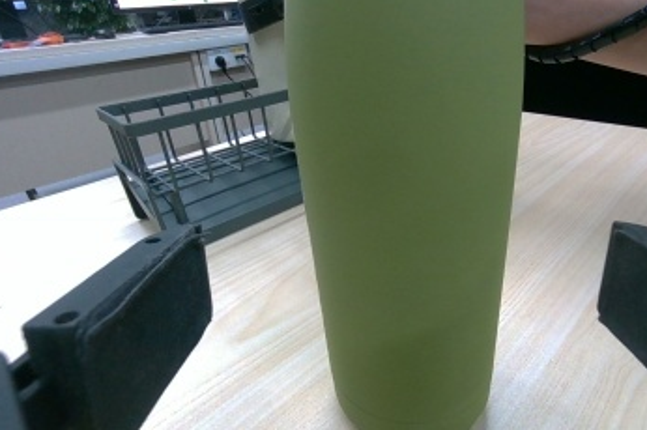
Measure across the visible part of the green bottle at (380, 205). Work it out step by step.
Real span ≈ 6.1 cm
Edge pixels: (305, 205), (511, 205)
Span in the image = 511 - 305 = 206 px
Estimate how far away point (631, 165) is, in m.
0.404
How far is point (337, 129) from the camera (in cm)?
10.0
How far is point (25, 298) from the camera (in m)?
0.273
